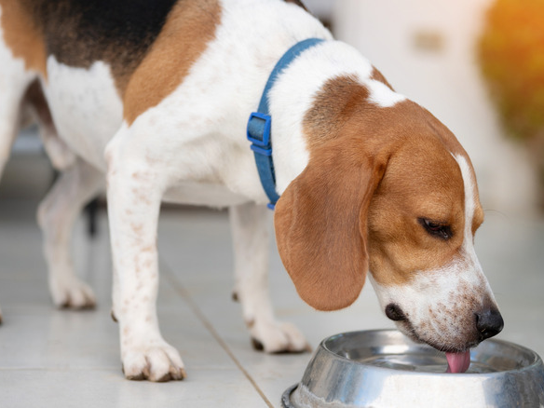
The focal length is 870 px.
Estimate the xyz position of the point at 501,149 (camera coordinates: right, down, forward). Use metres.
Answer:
(1.97, -0.47, 7.47)

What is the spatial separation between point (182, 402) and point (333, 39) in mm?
1133

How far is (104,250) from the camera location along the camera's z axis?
192 inches

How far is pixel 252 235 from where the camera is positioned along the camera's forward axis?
9.66 ft

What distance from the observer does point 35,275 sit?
4.14 metres

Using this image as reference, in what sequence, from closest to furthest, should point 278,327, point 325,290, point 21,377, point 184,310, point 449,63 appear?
point 325,290 < point 21,377 < point 278,327 < point 184,310 < point 449,63

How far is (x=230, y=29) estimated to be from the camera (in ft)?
8.32

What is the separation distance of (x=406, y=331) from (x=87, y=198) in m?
1.82

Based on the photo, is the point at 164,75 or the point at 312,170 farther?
the point at 164,75

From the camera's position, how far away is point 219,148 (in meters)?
2.47

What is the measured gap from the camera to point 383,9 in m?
7.37

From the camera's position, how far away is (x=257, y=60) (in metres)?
2.47

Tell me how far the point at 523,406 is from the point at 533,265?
3040 mm

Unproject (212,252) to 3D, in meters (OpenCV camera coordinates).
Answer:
(-0.34, 0.28, 5.07)

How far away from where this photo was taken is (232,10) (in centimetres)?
259

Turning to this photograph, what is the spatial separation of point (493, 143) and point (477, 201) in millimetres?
5572

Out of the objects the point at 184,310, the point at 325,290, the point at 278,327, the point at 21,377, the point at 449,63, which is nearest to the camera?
the point at 325,290

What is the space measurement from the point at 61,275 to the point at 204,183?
1.12 m

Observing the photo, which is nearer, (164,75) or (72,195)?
(164,75)

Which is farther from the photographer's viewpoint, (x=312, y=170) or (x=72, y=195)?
(x=72, y=195)

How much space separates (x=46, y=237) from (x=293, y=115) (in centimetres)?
157

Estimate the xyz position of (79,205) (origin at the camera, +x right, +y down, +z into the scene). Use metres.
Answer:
(-0.78, 0.01, 3.54)

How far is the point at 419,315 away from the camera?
2.12 m
